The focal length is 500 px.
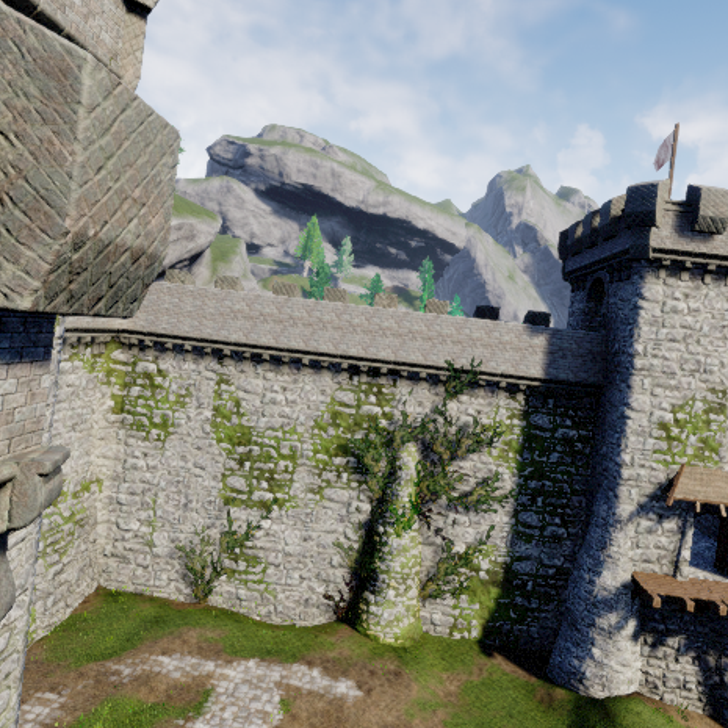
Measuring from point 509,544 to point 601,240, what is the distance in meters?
16.4

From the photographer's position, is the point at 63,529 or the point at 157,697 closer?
the point at 157,697

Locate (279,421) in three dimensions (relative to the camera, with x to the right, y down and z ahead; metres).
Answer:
(-4.20, 2.85, 26.32)

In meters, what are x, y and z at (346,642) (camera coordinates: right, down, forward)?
(-0.67, 12.92, 24.50)

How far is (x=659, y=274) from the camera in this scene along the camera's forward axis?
21.0 m

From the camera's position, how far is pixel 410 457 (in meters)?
25.5

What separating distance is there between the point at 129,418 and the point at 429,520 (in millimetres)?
16217

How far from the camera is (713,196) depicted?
19781mm

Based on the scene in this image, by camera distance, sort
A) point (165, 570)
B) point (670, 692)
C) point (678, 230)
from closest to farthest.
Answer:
point (678, 230) → point (670, 692) → point (165, 570)

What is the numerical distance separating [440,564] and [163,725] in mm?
12988

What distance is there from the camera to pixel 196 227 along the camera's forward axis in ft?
227

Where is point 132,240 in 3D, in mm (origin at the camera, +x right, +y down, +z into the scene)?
(-1881, -1032, 4221)

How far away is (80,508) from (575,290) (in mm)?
29071

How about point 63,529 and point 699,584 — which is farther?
point 63,529

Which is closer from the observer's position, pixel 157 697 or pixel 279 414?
pixel 157 697

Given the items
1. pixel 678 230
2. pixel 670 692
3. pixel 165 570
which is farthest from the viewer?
pixel 165 570

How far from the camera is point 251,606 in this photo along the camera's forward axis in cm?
2707

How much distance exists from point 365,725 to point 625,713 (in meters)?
10.7

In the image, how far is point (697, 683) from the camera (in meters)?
22.2

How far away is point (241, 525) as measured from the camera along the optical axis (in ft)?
88.1

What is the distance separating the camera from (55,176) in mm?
3480

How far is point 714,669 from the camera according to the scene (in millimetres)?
22167

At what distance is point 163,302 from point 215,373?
435cm
